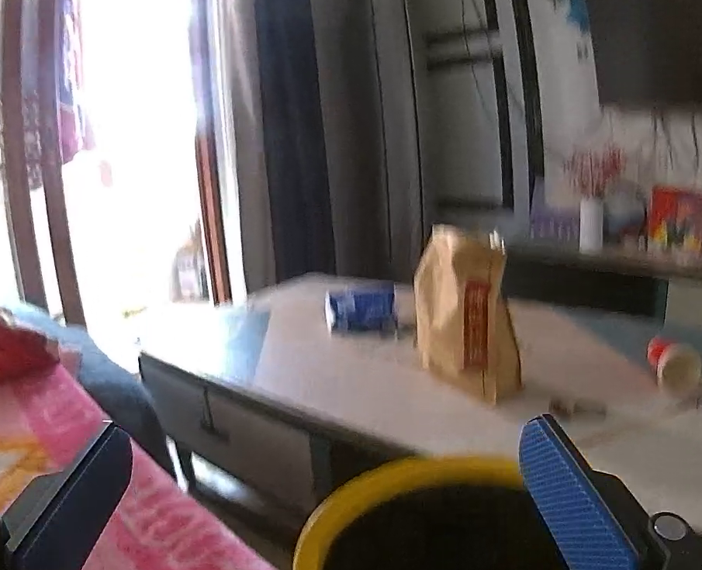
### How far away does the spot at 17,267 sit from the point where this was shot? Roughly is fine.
1.44 meters.

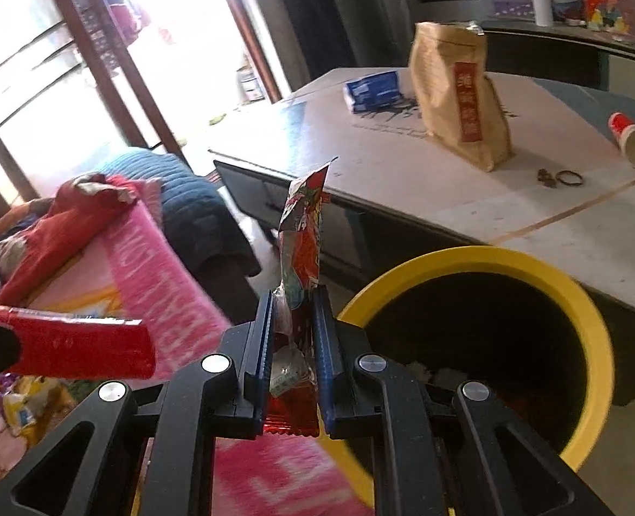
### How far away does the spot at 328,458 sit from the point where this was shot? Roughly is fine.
0.20 meters.

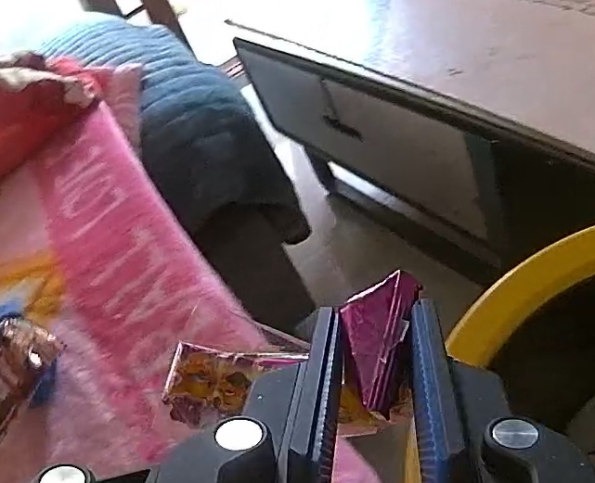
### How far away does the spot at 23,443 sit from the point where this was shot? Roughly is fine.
0.29 meters.

